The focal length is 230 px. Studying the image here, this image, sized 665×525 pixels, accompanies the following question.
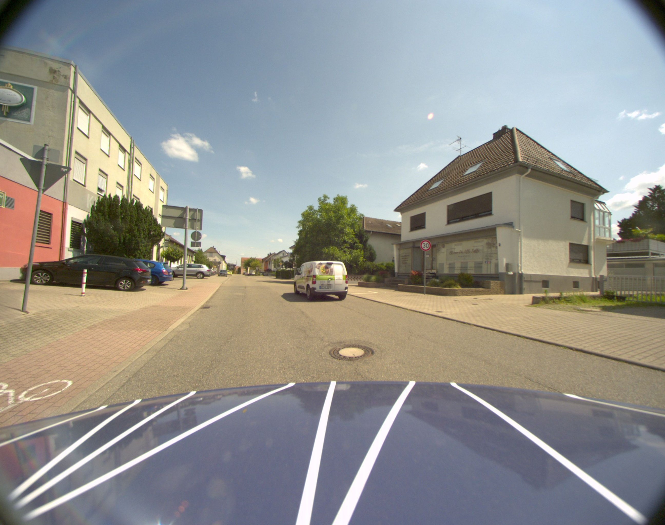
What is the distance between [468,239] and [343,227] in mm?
12334

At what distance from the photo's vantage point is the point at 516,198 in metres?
13.5

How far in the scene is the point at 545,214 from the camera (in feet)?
47.6

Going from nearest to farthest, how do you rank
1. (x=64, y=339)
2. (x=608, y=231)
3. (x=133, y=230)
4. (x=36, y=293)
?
(x=64, y=339) → (x=36, y=293) → (x=133, y=230) → (x=608, y=231)

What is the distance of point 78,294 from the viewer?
29.4ft

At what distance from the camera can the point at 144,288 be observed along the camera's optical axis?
10.8 metres

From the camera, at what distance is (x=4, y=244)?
911cm

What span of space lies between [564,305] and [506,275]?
14.7ft

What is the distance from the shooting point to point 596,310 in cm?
803

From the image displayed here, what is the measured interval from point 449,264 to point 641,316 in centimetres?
988

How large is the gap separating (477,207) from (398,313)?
38.6ft

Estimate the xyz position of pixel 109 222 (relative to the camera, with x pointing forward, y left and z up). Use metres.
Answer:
(13.97, 13.40, 2.57)

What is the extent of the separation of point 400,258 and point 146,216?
19635mm

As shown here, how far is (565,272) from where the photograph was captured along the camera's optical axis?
15.3 metres

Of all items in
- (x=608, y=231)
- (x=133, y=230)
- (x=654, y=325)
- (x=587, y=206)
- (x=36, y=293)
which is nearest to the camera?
(x=654, y=325)

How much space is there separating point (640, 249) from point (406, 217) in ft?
80.2

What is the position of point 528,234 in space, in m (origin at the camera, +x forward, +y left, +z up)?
(13.79, -11.49, 1.78)

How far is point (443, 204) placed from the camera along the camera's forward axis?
59.7 ft

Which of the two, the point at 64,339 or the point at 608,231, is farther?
the point at 608,231

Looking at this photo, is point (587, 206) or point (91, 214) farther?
point (587, 206)

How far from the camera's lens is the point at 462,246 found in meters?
15.9

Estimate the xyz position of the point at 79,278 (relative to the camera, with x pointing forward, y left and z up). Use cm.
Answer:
(796, 867, -46)

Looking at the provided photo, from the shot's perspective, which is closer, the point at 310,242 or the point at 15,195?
the point at 15,195
